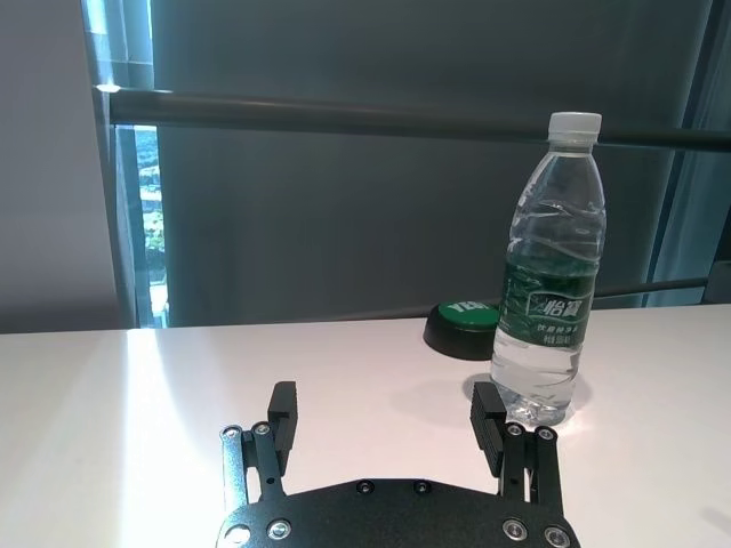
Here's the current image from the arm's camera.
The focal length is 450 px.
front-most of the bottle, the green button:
The bottle
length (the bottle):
9 in
